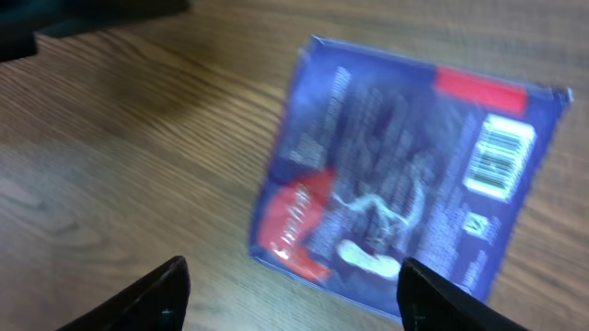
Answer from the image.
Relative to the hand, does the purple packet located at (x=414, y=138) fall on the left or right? Right.
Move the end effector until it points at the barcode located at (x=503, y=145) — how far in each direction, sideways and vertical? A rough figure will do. 9cm right, 3cm up.
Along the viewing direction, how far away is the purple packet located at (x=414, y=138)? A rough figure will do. Approximately 13cm.
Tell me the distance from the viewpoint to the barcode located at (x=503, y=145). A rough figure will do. Approximately 13cm.
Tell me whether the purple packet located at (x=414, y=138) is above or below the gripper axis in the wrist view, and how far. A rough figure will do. 3cm up.
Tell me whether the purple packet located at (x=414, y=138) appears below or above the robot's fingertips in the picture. Above.
